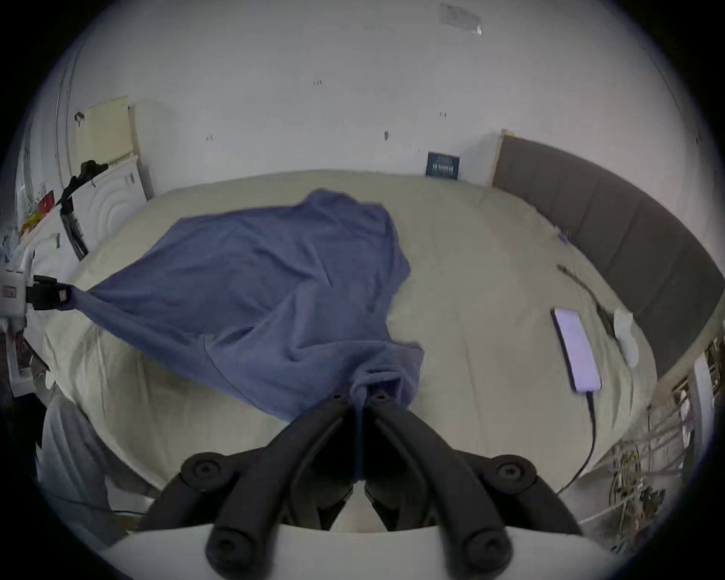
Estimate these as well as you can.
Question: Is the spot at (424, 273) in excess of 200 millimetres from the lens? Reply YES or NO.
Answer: YES.

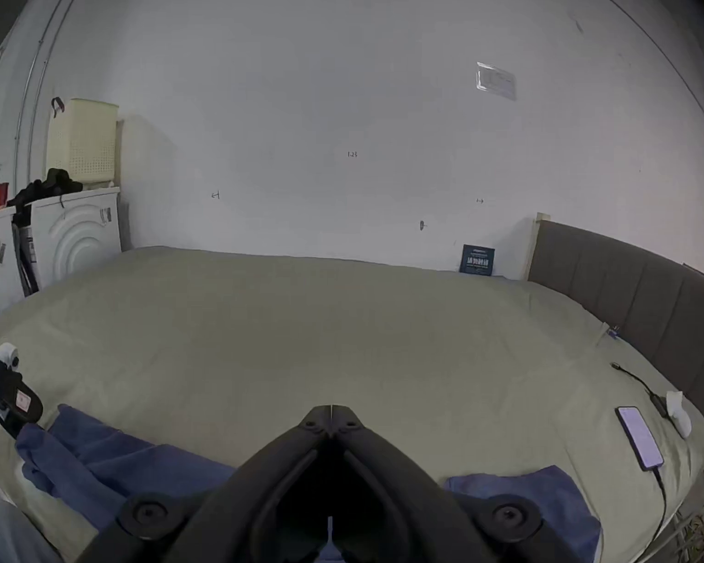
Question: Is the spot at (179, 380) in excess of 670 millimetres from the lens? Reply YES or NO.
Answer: NO.

